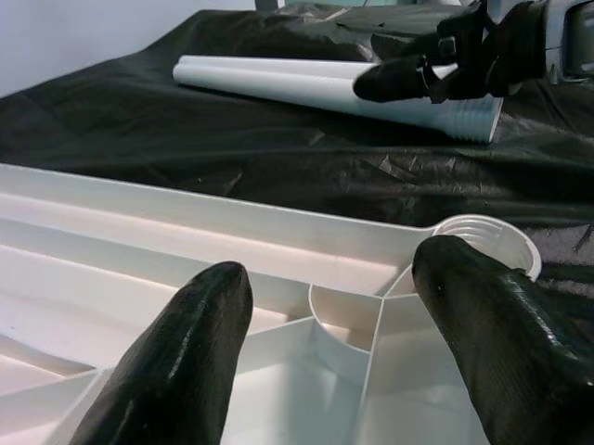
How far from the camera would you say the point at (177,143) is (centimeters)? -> approx. 37.0 cm
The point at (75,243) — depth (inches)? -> approx. 10.1 in
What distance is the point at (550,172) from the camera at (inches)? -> approx. 11.7 in
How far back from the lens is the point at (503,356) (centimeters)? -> approx. 6.7 cm
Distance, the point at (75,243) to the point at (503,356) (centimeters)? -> approx. 27.0 cm
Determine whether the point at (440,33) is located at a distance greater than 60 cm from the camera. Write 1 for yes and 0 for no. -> 0
